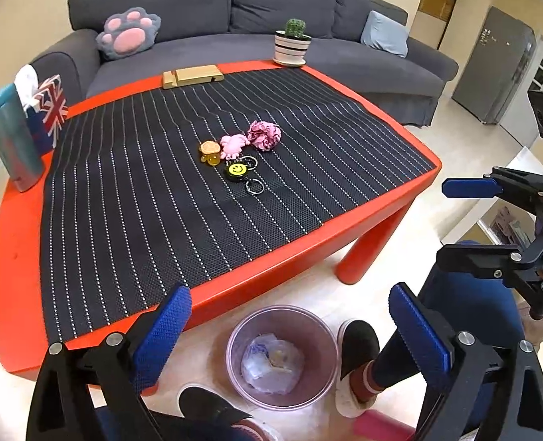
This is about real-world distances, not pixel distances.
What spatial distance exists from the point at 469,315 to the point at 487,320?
0.026 metres

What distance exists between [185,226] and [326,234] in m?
0.139

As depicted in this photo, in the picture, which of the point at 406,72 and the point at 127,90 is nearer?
the point at 127,90

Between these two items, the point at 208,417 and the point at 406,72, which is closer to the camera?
the point at 208,417

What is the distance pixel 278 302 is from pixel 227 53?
0.827m

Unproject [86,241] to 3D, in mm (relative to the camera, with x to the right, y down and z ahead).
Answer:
(-193, 22, 201)

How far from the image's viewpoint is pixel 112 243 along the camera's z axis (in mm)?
206

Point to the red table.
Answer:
[12,269]

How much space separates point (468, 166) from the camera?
1.317 metres

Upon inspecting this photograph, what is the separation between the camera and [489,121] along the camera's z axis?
2.210m

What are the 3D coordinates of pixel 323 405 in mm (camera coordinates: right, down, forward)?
(125, 486, 498)

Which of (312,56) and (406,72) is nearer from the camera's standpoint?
(312,56)

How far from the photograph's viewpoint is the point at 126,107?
363 millimetres

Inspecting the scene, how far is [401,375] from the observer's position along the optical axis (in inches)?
12.91

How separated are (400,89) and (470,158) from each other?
0.933m

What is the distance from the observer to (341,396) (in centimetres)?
48.0

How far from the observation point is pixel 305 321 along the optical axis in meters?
0.470

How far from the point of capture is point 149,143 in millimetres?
291
